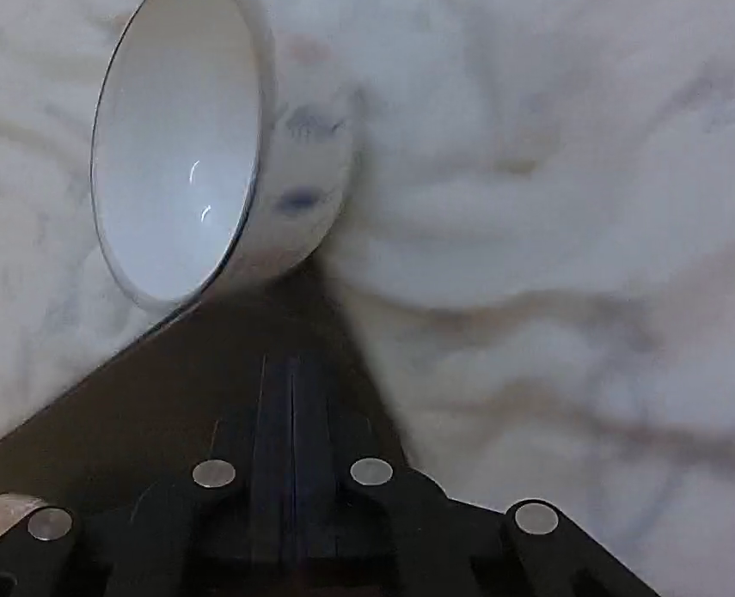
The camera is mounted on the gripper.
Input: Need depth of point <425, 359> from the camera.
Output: The camera is 17.4 cm from point <425, 359>.
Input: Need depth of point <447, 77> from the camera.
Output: The camera is 16.0 cm from point <447, 77>.
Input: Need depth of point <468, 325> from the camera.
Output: The camera is 16.2 cm from point <468, 325>.
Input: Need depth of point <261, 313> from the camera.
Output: The camera is 21.0 cm from point <261, 313>.
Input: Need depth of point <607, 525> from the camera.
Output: The camera is 14.0 cm from point <607, 525>.
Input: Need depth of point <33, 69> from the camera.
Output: The camera is 27.6 cm from point <33, 69>.
